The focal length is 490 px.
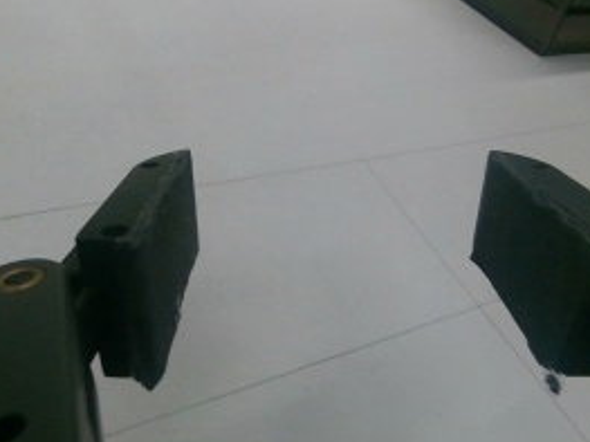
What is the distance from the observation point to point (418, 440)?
14.5 centimetres

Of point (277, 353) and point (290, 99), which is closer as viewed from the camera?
point (277, 353)

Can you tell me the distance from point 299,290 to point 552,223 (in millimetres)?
107

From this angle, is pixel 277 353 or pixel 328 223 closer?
pixel 277 353

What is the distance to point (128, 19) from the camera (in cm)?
31.2

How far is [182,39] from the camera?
0.304 metres

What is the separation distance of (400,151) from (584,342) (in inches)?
7.13

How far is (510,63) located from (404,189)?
190 millimetres

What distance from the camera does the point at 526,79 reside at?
0.339 metres

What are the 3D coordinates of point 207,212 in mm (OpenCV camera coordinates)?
(-36, -4, 201)

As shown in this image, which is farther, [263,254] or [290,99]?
[290,99]

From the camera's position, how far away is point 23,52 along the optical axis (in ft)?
0.868

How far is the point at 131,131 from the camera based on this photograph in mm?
231

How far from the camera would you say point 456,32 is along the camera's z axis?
0.381m

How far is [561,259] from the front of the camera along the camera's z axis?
84mm

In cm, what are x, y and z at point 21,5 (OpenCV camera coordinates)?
(-16.6, -13.1, 30.1)

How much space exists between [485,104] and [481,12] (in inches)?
6.27

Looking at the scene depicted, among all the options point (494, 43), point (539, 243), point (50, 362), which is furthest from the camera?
point (494, 43)

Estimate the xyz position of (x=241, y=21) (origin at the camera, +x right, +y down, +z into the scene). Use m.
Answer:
(-0.036, -0.135, 0.334)

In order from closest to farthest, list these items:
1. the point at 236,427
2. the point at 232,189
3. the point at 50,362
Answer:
the point at 50,362
the point at 236,427
the point at 232,189

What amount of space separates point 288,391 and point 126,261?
9.1 cm

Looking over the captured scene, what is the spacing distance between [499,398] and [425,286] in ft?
0.160

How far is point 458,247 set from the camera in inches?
8.19
